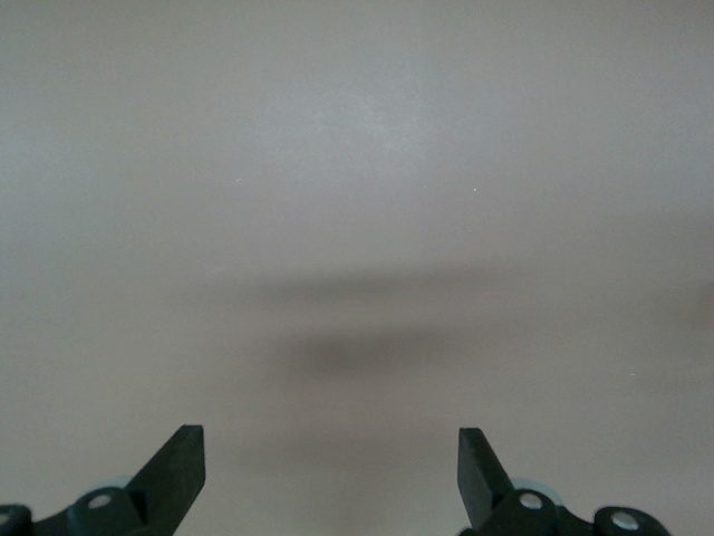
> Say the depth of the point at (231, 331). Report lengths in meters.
0.538 meters
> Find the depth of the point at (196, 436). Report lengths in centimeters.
14.6 centimeters
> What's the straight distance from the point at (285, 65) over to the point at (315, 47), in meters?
0.039 meters
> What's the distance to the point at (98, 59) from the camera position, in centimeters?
48.5 centimeters
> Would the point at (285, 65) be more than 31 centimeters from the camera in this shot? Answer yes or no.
yes
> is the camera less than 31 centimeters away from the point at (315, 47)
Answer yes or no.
no
